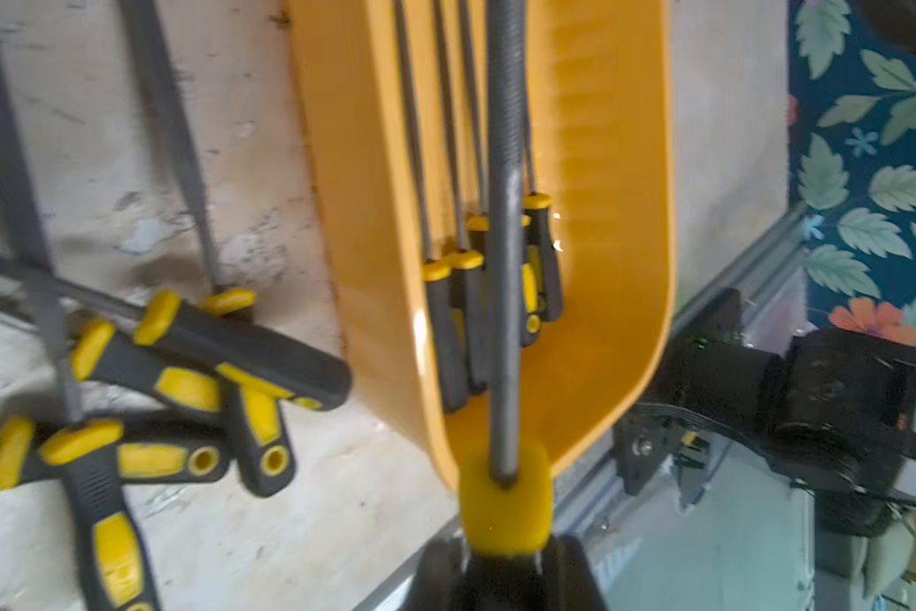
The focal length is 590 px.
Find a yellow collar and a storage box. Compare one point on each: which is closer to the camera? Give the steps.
Yellow collar: at (504, 503), depth ≈ 8.2 cm
Storage box: at (606, 65), depth ≈ 28.4 cm
Compare the depths: 8.2 < 28.4
Closer: yellow collar
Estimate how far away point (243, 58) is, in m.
0.196
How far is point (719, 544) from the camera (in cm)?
54.7
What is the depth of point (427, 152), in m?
0.252
